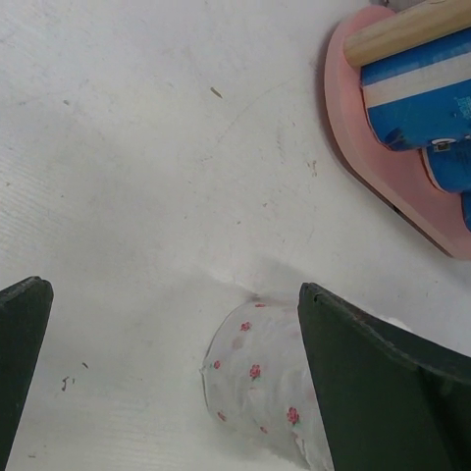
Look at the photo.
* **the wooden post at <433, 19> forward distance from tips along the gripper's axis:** 258 mm
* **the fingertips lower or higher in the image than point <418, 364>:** Higher
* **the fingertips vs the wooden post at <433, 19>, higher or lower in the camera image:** Lower
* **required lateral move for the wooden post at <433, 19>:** Right
